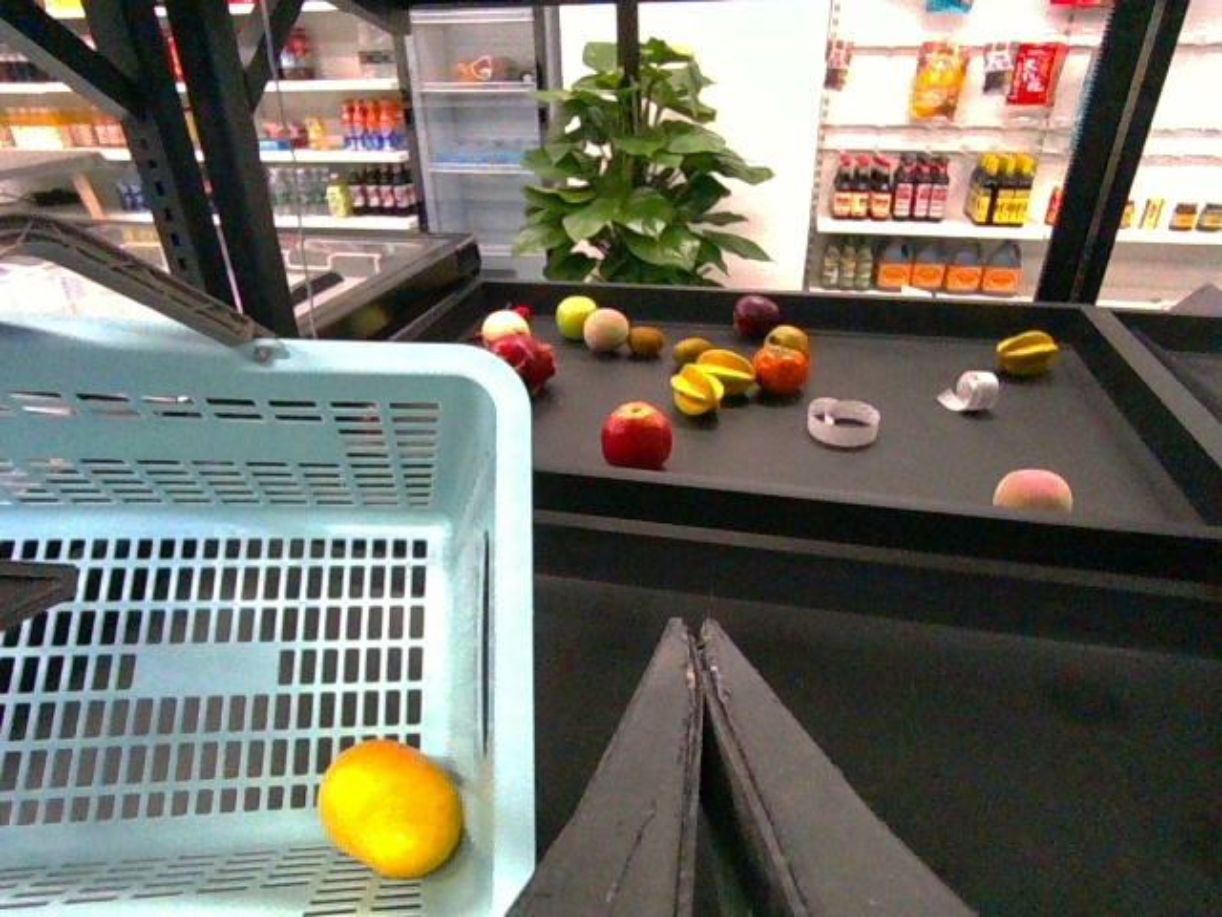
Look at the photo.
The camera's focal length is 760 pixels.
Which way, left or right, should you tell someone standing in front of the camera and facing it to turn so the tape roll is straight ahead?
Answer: left
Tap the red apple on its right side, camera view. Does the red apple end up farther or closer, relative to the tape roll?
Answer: farther
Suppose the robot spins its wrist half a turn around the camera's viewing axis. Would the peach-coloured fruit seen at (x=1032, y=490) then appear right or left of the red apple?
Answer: left
